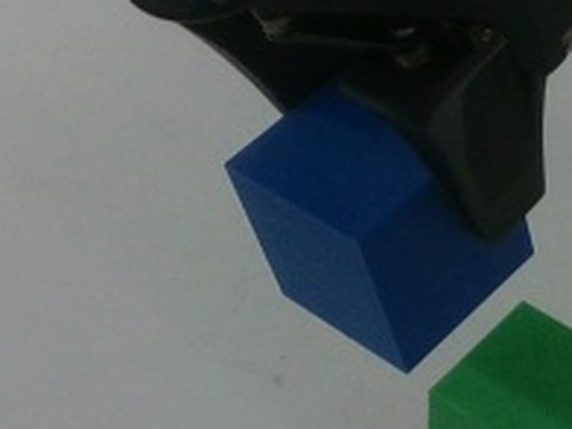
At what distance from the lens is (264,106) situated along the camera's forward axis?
0.673 m

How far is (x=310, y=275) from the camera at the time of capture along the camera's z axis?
32.5 cm

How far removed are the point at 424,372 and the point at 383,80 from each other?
27.3cm

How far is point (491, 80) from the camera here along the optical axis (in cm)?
28.1

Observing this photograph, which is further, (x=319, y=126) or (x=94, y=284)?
(x=94, y=284)

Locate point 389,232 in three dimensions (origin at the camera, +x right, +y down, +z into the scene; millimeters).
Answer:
(23, 4, 296)

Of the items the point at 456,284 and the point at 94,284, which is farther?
the point at 94,284

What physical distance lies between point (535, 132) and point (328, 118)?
1.94 inches

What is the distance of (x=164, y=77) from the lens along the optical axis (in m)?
0.693

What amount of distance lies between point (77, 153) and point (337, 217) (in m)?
0.377

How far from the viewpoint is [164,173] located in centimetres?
64.1

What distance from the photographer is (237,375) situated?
0.547 meters

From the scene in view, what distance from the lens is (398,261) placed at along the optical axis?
0.993 feet

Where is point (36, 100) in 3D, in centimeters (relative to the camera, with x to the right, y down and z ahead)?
(-12.4, -5.7, 68.6)

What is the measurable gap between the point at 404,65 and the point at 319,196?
0.119ft

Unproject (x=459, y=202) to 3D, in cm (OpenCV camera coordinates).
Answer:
(4.0, -0.3, 30.2)

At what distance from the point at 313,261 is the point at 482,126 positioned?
56 mm

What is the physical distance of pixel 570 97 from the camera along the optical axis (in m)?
0.669

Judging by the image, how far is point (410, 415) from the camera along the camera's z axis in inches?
20.73

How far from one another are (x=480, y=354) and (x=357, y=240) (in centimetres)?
14.2
